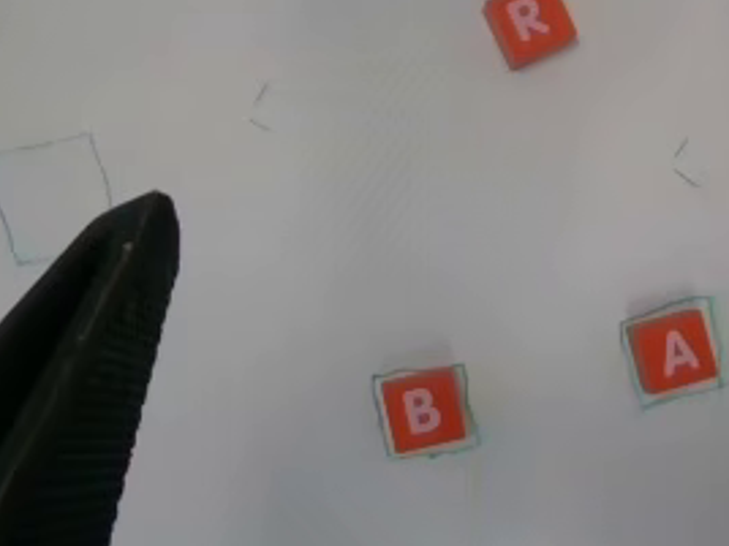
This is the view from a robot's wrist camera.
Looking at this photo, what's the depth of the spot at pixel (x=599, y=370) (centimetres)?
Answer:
37.5 cm
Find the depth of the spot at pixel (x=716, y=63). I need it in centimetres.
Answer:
37.9 cm
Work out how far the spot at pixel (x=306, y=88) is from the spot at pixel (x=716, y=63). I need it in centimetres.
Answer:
18.2 cm
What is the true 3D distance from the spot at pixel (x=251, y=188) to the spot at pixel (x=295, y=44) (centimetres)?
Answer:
6.5 cm
